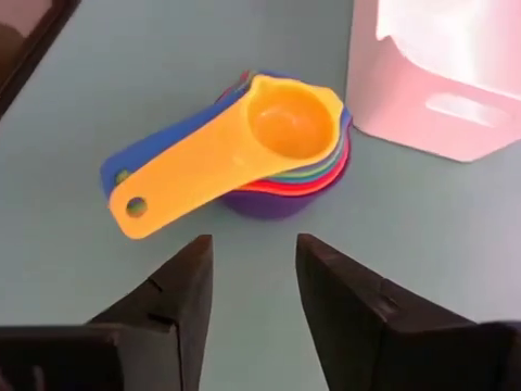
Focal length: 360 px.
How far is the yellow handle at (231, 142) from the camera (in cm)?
19.5
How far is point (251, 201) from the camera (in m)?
0.211
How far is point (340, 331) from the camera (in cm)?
7.5
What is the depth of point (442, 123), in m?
0.252
